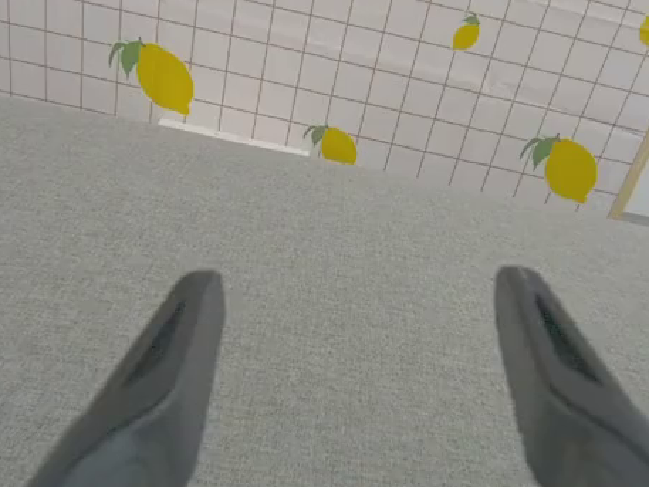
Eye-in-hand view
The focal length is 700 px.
Q: The point at 243,423 to the point at 227,436, how far? Give it in inches.
A: 0.3 in
Q: What's the range from the camera to the point at 582,26? Give it in inches.
A: 35.0 in
Q: Any idea how far the point at 527,108 is from the point at 582,26? Give it in inches.
A: 5.0 in
